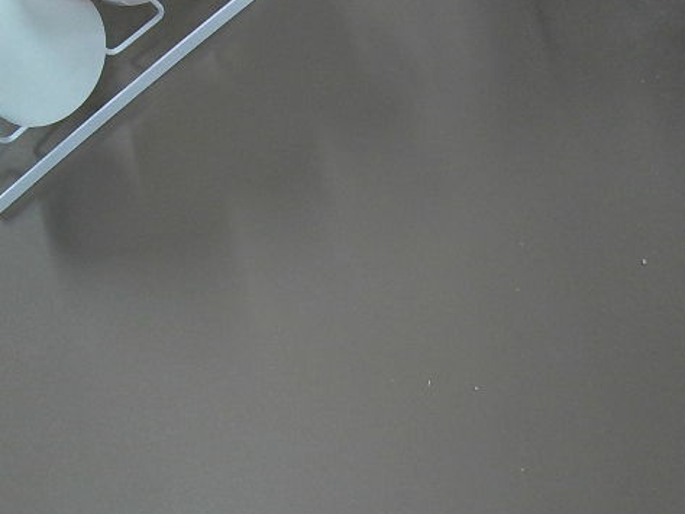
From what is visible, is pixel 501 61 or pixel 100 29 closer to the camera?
pixel 100 29

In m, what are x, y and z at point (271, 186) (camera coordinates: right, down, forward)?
(-0.043, -0.043, 0.409)

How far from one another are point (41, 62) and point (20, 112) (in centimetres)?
3.1

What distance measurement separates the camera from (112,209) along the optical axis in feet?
1.384

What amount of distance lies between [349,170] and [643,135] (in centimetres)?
16.6

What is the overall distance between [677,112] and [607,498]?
8.57 inches

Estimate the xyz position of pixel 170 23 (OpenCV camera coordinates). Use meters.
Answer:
(-0.108, -0.146, 0.421)

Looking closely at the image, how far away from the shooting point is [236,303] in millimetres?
408

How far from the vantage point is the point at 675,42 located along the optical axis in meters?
0.381

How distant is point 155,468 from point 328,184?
20.4cm

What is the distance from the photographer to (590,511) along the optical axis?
1.230 ft

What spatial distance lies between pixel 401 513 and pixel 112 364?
0.198 metres

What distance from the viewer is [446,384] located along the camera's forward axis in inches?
15.31

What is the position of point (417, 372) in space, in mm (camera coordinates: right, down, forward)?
(44, 67, 392)

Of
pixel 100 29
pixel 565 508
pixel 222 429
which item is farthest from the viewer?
pixel 222 429

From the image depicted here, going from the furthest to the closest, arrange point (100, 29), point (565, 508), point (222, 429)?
point (222, 429) > point (565, 508) > point (100, 29)

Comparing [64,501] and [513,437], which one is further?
[64,501]

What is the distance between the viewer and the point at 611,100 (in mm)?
385

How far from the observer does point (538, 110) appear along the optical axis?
0.390m

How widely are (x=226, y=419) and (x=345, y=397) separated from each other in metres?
0.074

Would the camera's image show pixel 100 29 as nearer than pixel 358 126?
Yes

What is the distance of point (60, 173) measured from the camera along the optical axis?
42.8cm

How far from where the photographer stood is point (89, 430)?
41.7 centimetres
